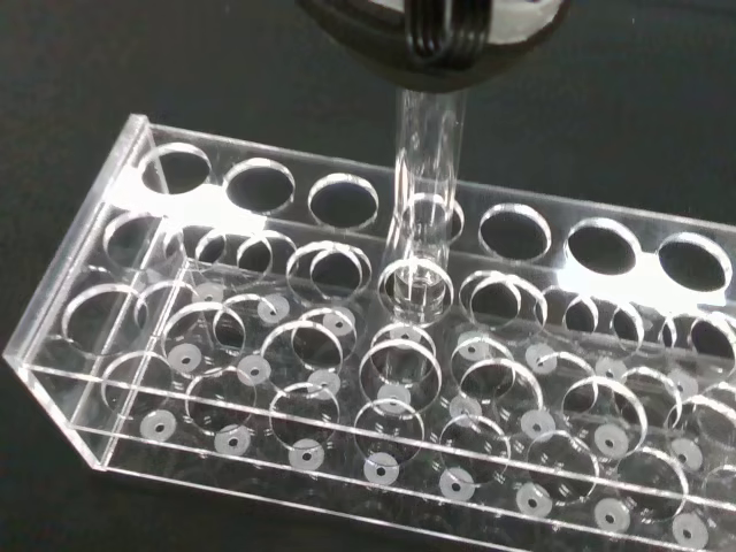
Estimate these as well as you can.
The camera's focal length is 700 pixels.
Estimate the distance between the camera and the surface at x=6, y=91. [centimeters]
31.0 centimetres
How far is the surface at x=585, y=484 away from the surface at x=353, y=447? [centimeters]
7.4 centimetres
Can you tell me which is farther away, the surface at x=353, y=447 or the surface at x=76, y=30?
the surface at x=76, y=30
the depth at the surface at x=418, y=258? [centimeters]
19.6 centimetres
